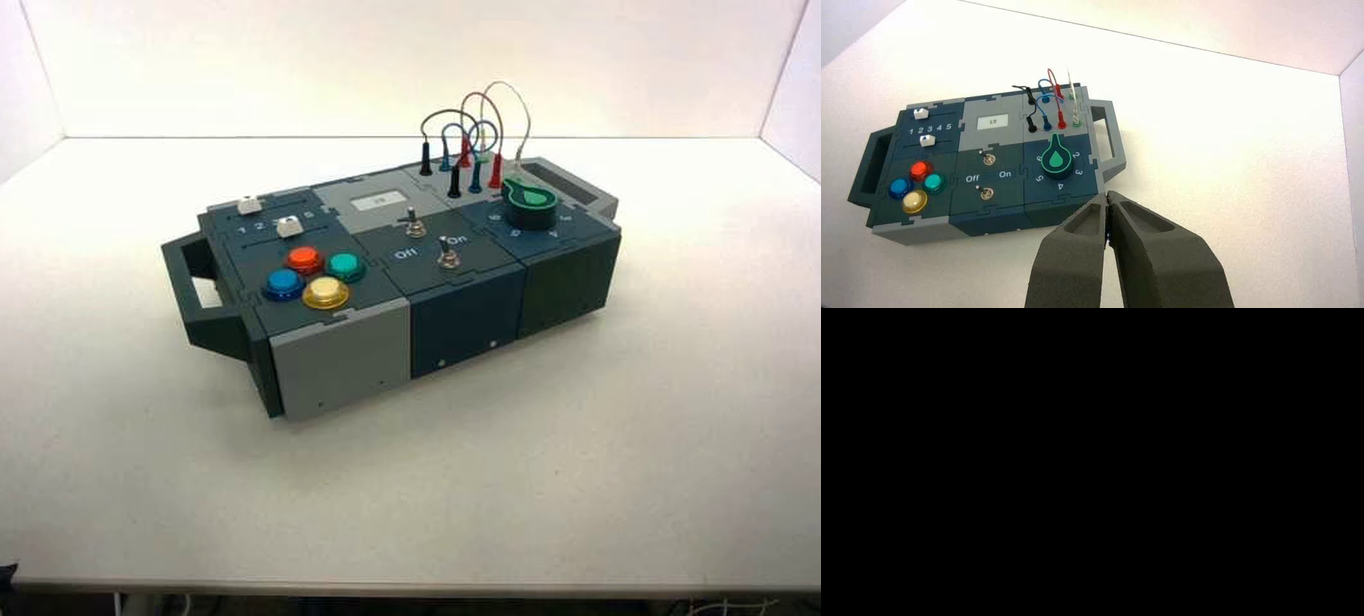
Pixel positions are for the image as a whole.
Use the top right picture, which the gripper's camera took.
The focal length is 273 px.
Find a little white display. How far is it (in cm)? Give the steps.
Location: (991, 121)
Opposite edges: (977, 124), (1008, 120)
Size in the image = sqrt((1008 - 977)^2 + (124 - 120)^2) = 31 px
Physical size: about 4.9 cm
Depth = focal length * physical size / size in the image = 273 * 4.9 / 31 = 43.2 cm
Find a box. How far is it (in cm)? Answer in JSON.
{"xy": [917, 234], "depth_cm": 37.5}
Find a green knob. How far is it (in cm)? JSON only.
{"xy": [1056, 162], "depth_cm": 36.7}
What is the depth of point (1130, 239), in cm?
9.3
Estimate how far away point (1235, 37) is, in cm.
55.5
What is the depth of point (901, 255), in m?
0.406
